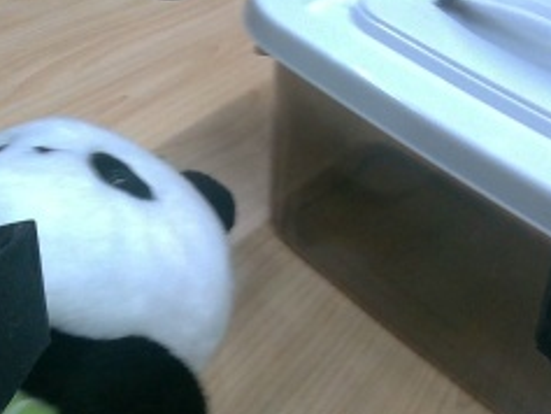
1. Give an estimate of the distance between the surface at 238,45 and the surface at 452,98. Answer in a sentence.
From the surface at 238,45 to the surface at 452,98 it is 28.6 centimetres.
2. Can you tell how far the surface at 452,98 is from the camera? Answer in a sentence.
Seen from the camera, the surface at 452,98 lies at a depth of 17.1 centimetres.
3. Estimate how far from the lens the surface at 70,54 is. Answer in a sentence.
In this image, the depth of the surface at 70,54 is roughly 38.5 centimetres.
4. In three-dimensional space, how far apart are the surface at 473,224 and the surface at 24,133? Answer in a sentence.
The distance of the surface at 473,224 from the surface at 24,133 is about 16.6 centimetres.
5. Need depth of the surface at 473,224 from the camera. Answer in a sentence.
From the viewpoint of this photo, the surface at 473,224 is 19.0 centimetres away.
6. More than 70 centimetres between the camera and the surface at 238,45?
nope
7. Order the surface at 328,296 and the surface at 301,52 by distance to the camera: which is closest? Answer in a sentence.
Looking at the surface at 328,296 and the surface at 301,52, the camera sits closer to the surface at 301,52.
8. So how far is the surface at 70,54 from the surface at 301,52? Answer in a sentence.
Measured in 3D, the distance from the surface at 70,54 to the surface at 301,52 is 26.8 centimetres.
